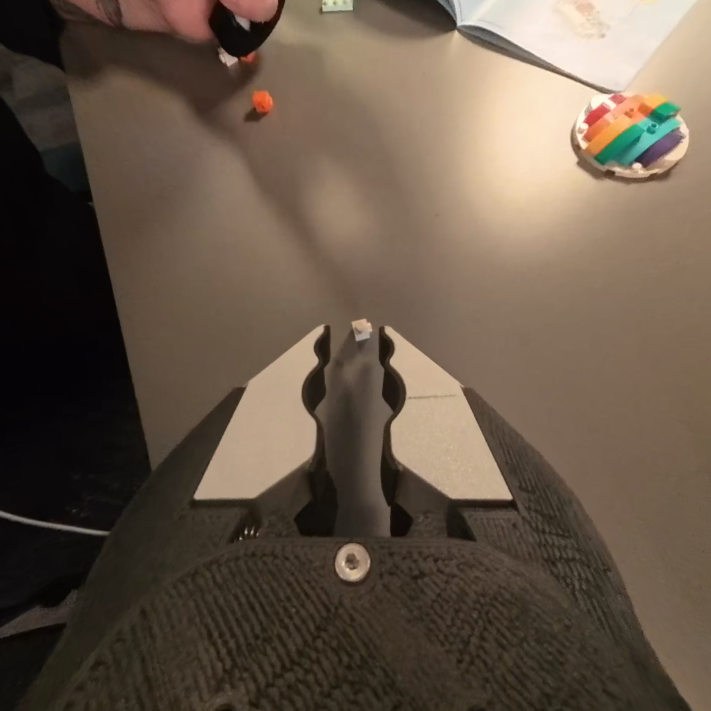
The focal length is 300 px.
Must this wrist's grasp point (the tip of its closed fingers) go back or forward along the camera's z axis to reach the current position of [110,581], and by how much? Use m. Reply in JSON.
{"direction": "back", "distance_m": 0.102}

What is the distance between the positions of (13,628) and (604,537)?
1.645 feet

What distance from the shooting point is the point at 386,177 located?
0.192m

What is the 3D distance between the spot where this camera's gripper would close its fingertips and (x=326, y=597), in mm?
119

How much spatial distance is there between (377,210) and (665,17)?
0.825ft

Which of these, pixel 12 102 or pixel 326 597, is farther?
pixel 12 102

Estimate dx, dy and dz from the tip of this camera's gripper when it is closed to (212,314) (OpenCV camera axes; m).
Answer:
(-0.084, -0.011, 0.022)

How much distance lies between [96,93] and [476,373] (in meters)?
0.347

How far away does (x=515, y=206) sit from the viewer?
0.180 metres

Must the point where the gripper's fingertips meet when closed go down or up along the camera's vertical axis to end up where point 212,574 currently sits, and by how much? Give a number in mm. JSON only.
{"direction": "down", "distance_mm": 49}

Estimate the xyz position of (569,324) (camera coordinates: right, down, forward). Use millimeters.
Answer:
(114, -17, 159)

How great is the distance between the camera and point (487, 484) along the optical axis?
66mm

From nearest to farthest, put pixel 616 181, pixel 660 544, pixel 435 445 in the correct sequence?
pixel 435 445
pixel 660 544
pixel 616 181

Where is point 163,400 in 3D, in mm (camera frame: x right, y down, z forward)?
(-105, 25, 163)

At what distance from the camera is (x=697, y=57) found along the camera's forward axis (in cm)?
19.9

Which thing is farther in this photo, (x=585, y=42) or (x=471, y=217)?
(x=585, y=42)

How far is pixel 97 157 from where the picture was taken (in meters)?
0.213

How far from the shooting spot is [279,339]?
0.168m

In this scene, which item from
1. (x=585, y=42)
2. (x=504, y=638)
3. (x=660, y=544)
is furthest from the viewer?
(x=585, y=42)

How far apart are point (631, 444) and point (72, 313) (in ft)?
1.198

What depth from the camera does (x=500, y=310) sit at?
16.4 cm

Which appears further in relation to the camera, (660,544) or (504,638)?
(660,544)

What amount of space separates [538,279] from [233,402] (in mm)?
169

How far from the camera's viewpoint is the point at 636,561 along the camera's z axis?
0.130 m

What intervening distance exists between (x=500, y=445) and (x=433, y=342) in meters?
0.092

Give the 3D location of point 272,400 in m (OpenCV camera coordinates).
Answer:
(-0.025, 0.014, 0.090)

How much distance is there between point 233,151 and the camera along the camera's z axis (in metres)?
0.206
